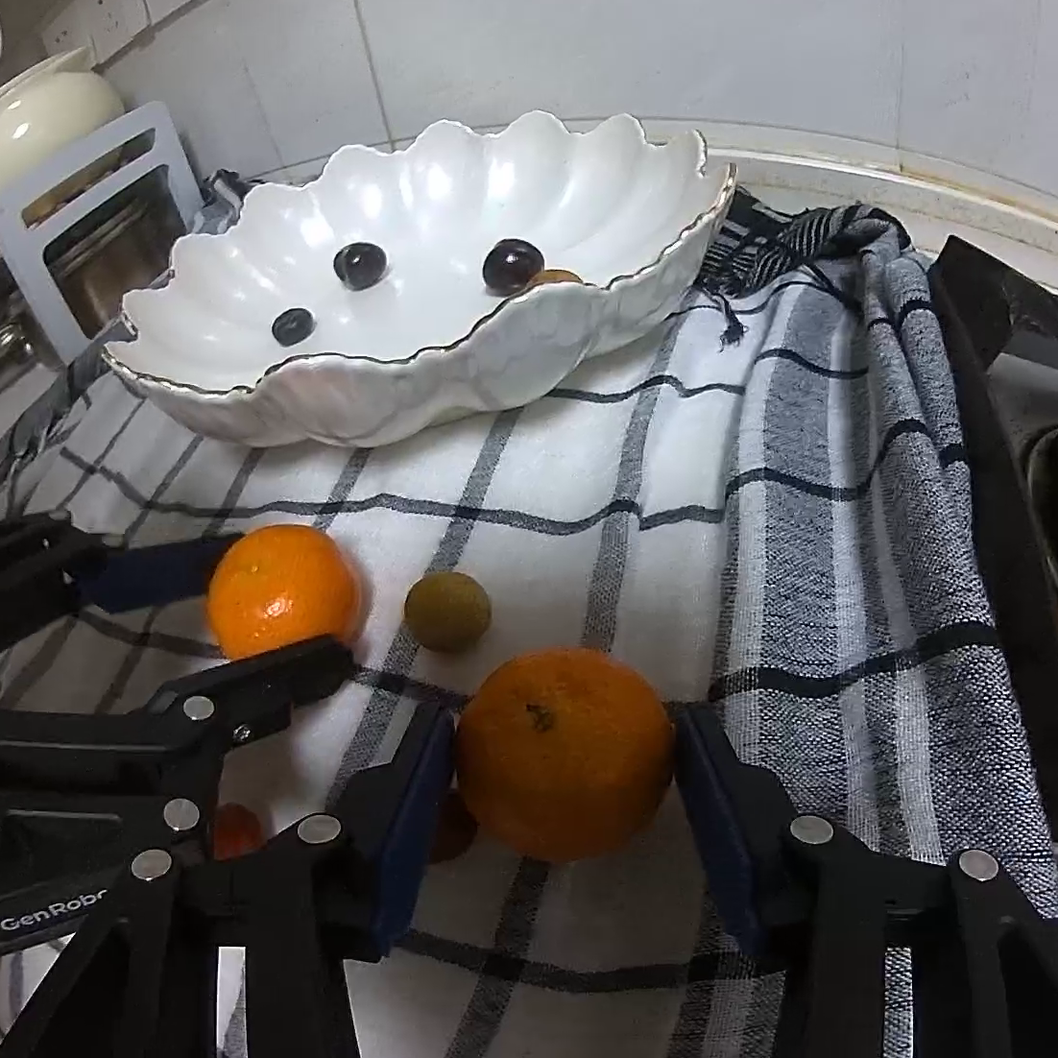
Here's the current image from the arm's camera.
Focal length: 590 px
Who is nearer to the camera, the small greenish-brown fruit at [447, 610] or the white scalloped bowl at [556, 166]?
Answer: The small greenish-brown fruit
